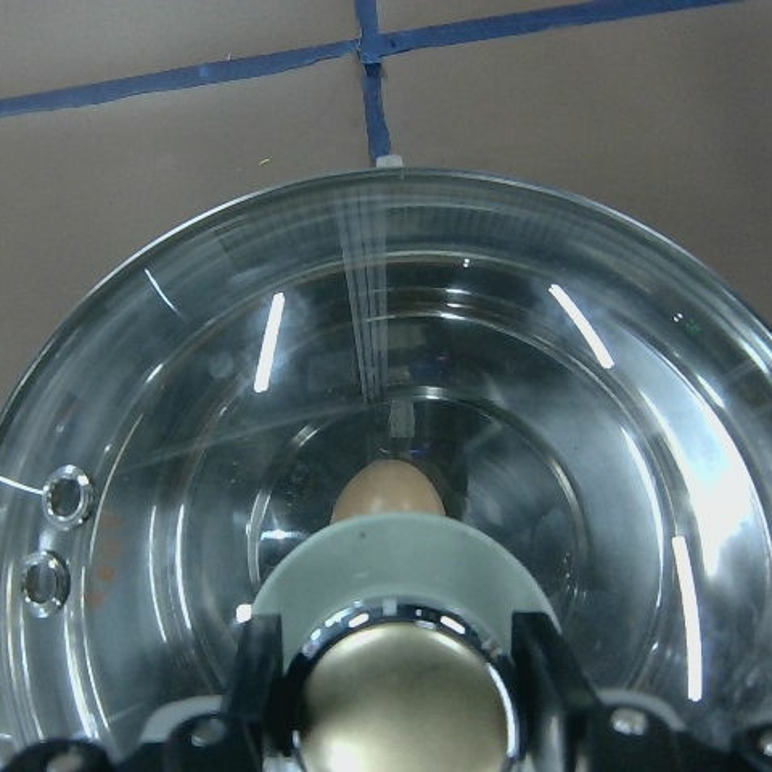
**Question:** whats the distance gripper tips -> the lid
**Answer:** Approx. 0.114 m

**Question:** how far in front of the tool tip is the tan egg, along the approach
**Answer:** Approx. 0.099 m

